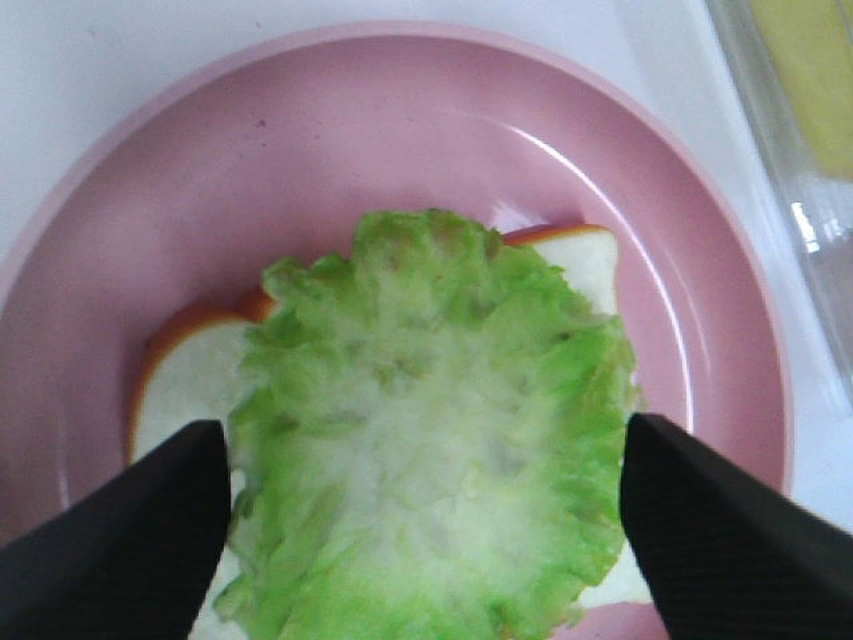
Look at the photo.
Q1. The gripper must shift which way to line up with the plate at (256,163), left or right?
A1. Easy: left.

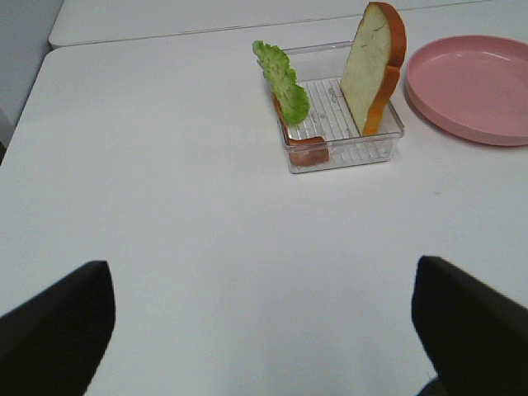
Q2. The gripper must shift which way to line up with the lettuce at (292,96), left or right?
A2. Easy: right.

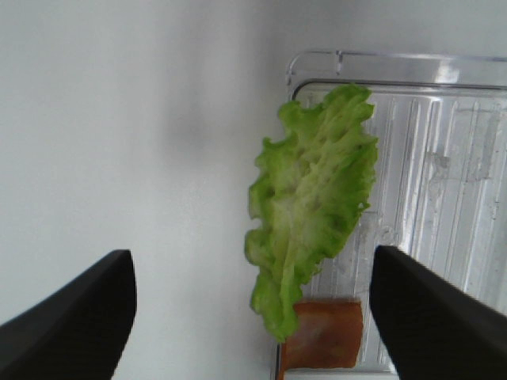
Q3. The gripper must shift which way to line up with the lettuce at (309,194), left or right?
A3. Easy: right.

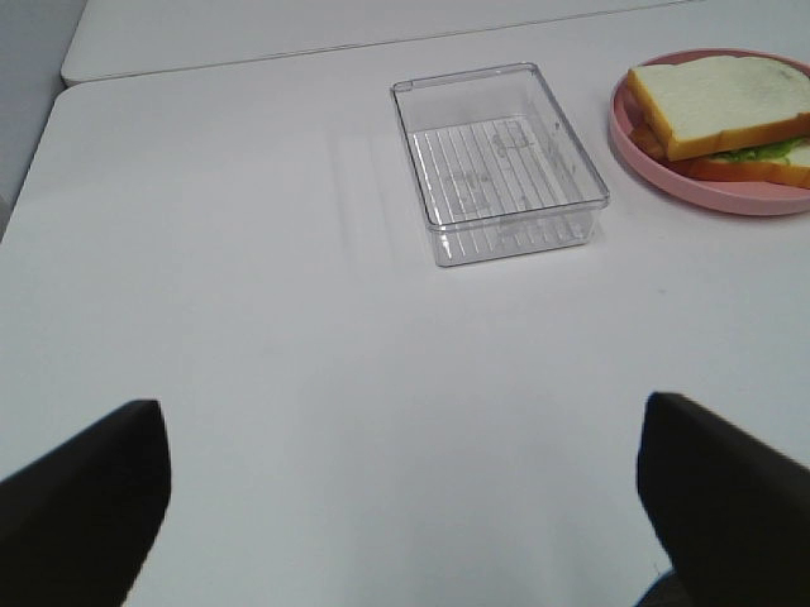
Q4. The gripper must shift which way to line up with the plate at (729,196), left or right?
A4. Easy: right.

